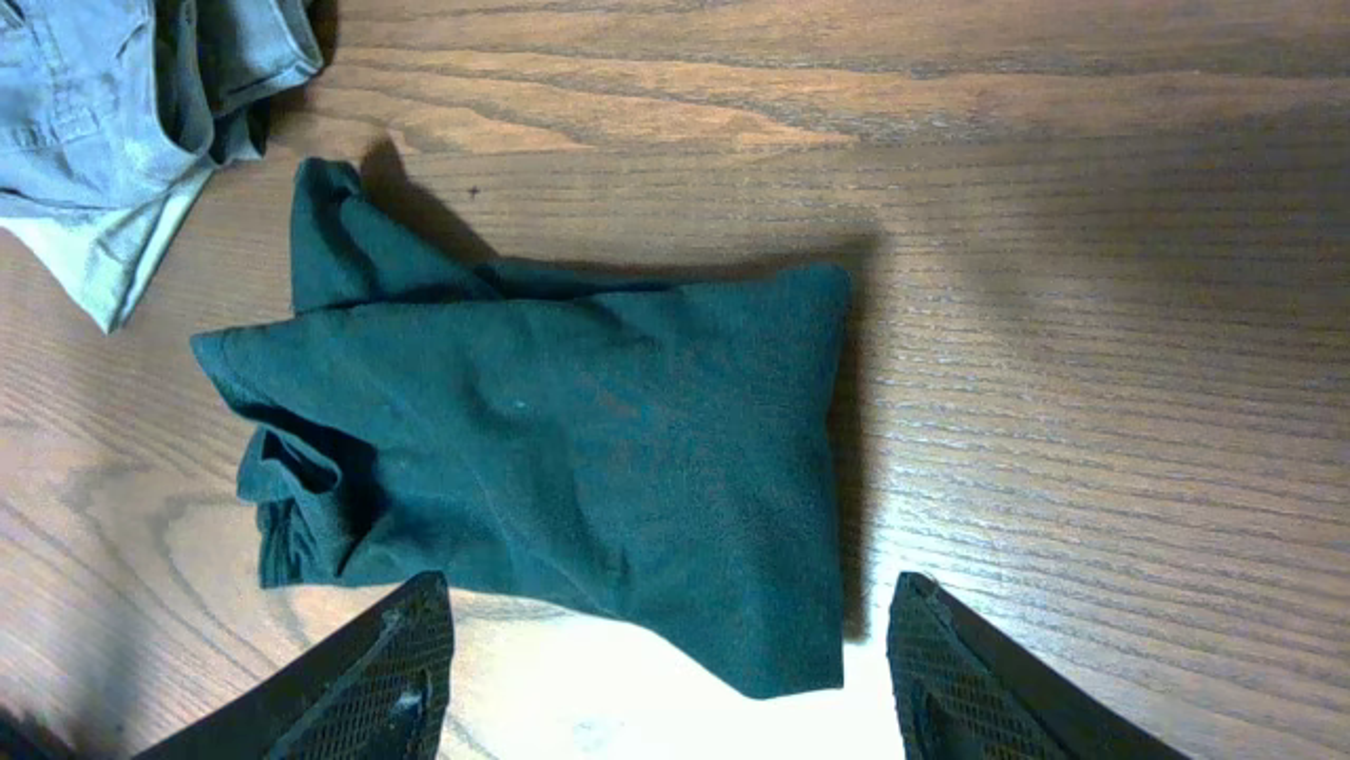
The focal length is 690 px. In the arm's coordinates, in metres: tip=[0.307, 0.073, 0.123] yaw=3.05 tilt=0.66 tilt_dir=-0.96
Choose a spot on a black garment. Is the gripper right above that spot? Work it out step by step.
Black garment: at (541, 429)
Spot straight below the gripper: (848, 519)
Error right in the picture ≈ -0.096 m
Error up in the picture ≈ 0.025 m
Picture right, in the arm's axes = (cos(yaw), sin(yaw)) = (cos(3.05), sin(3.05)) = (-0.996, 0.091)
Picture up, in the arm's axes = (-sin(yaw), cos(yaw)) = (-0.091, -0.996)
Move = error right × picture right + error up × picture up = -0.096 × (-0.996, 0.091) + 0.025 × (-0.091, -0.996) = (0.093, -0.034) m
Target = tip + move = (0.307, 0.073) + (0.093, -0.034) = (0.400, 0.039) m
Distance to move = √(0.093² + (-0.034)²) = 0.099 m
Lined up (within 0.02 m)? 0.099 ≥ 0.02, so no
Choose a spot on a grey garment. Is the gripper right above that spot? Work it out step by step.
Grey garment: at (138, 77)
Spot straight below the gripper: (848, 519)
Error right in the picture ≈ -0.293 m
Error up in the picture ≈ 0.177 m
Picture right, in the arm's axes = (cos(yaw), sin(yaw)) = (cos(3.05), sin(3.05)) = (-0.996, 0.091)
Picture up, in the arm's axes = (-sin(yaw), cos(yaw)) = (-0.091, -0.996)
Move = error right × picture right + error up × picture up = -0.293 × (-0.996, 0.091) + 0.177 × (-0.091, -0.996) = (0.276, -0.203) m
Target = tip + move = (0.307, 0.073) + (0.276, -0.203) = (0.583, -0.130) m
Distance to move = √(0.276² + (-0.203)²) = 0.343 m
Lined up (within 0.02 m)? 0.343 ≥ 0.02, so no
